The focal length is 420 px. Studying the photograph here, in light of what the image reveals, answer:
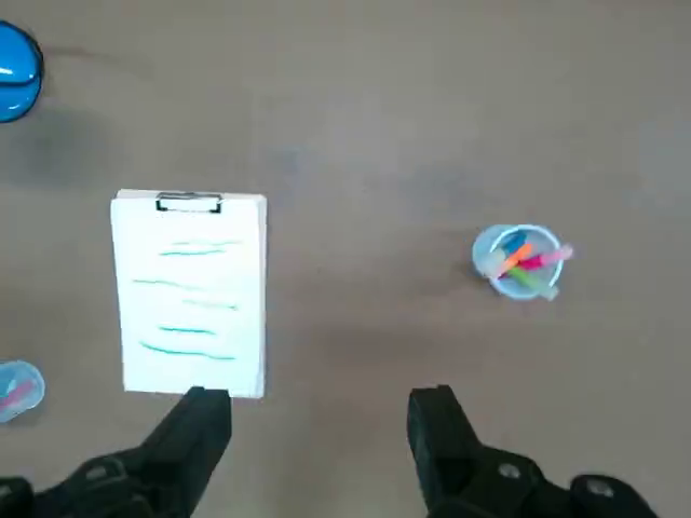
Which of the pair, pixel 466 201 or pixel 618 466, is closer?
pixel 466 201

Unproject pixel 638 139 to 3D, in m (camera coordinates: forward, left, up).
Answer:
(0.564, -0.395, 0.169)

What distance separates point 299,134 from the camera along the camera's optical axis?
58.3cm

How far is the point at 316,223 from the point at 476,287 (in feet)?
0.814

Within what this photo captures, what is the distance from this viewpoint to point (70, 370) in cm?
65.3

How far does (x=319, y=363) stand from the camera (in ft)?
2.070

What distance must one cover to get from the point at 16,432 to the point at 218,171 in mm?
544

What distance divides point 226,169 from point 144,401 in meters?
0.387

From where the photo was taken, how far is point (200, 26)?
1.865 feet

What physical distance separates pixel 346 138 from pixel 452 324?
0.308 m

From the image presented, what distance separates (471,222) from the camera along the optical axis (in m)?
0.590

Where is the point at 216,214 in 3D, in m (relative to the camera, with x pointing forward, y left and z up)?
(0.600, 0.190, 0.071)

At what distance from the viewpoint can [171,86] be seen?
58.2 cm

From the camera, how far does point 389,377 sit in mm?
629

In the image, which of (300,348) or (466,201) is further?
(300,348)

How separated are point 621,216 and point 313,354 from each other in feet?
1.582

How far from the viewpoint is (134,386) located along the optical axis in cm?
65.1

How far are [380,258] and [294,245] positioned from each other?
0.414 ft

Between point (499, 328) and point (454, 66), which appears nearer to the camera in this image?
point (454, 66)

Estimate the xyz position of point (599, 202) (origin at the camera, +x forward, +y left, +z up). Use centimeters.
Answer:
(57.8, -35.0, 8.5)

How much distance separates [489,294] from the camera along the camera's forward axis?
0.604m
